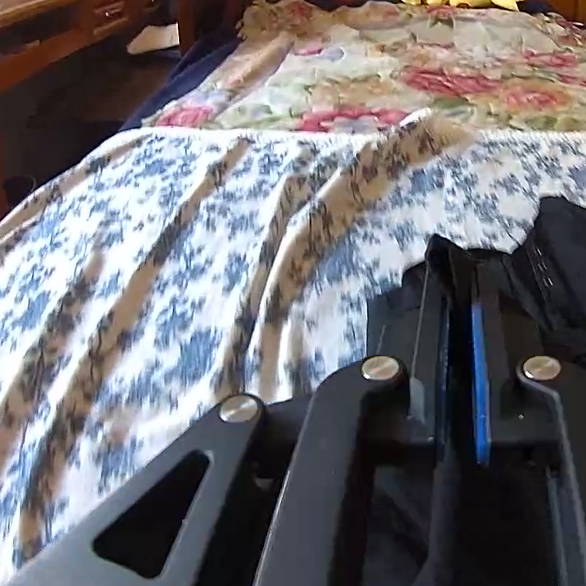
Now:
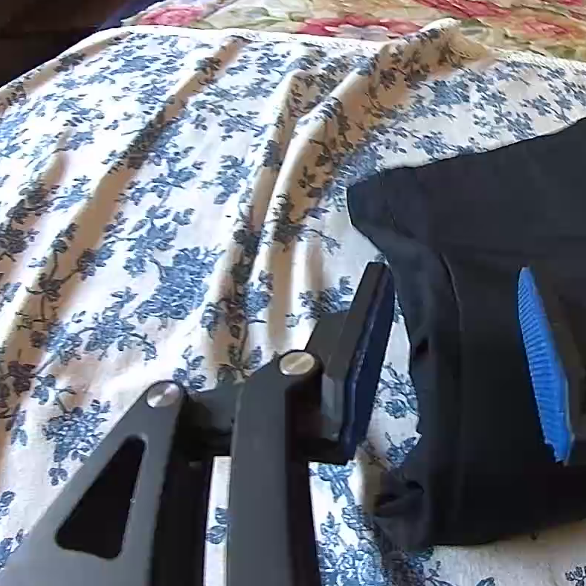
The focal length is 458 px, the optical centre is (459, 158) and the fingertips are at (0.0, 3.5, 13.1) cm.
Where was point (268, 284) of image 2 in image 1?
[260, 356]
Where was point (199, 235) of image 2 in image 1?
[210, 318]
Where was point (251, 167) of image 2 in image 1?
[251, 262]
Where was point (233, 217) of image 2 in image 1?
[235, 304]
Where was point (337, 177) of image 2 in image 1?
[319, 267]
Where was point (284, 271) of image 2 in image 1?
[273, 345]
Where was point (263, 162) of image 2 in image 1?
[260, 258]
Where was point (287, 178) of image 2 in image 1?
[277, 271]
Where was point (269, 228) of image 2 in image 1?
[262, 313]
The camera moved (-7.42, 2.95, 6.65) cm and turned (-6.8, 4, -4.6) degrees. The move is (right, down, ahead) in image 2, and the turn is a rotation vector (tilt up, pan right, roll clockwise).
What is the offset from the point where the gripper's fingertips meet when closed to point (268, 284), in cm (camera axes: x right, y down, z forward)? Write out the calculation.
Same point in image 1: (260, 356)
Lens distortion: too large to triangulate
Depth ~ 24.2 cm
Right of the camera ~ -11.0 cm
Down from the camera ~ 7.3 cm
From the fingertips = (right, down, depth) - fingertips = (-11.0, 7.3, 24.2) - (0.0, 3.5, 13.1) = (-11.0, 3.8, 11.1) cm
If I closed now, would that point be between the fingertips? no
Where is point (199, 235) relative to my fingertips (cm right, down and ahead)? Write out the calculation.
Same point in image 1: (210, 318)
Lens distortion: too large to triangulate
Depth ~ 26.5 cm
Right of the camera ~ -17.2 cm
Down from the camera ~ 5.1 cm
From the fingertips = (right, down, depth) - fingertips = (-17.2, 5.1, 26.5) - (0.0, 3.5, 13.1) = (-17.2, 1.6, 13.4) cm
If I closed now, would that point be between the fingertips? no
